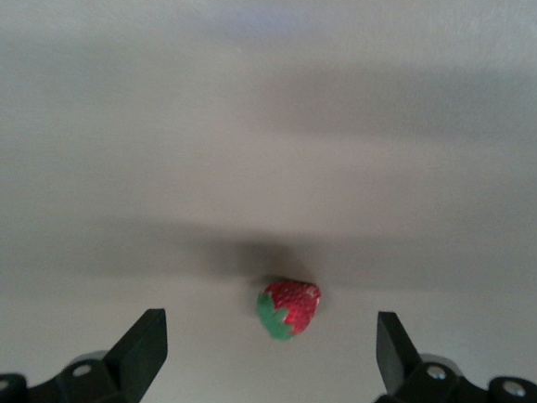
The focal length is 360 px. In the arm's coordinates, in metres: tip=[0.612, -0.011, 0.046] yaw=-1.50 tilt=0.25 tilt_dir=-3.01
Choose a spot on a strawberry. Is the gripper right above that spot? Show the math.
Strawberry: at (287, 303)
Where the gripper would land: (278, 262)
Gap right in the image ~ 0.006 m
Gap up in the image ~ -0.013 m
Image right, in the arm's axes = (cos(yaw), sin(yaw)) = (cos(-1.50), sin(-1.50)) = (0.071, -0.997)
Image up, in the arm's axes = (-sin(yaw), cos(yaw)) = (0.997, 0.071)
Move = gap right * image right + gap up * image up = 0.006 * (0.071, -0.997) + (-0.013) * (0.997, 0.071) = (-0.013, -0.007) m
Goal = tip + move = (0.612, -0.011) + (-0.013, -0.007) = (0.599, -0.018) m
Length of the move = sqrt((-0.013)**2 + (-0.007)**2) = 0.015 m
Lined up (within 0.02 m)? 0.015 < 0.02, so yes
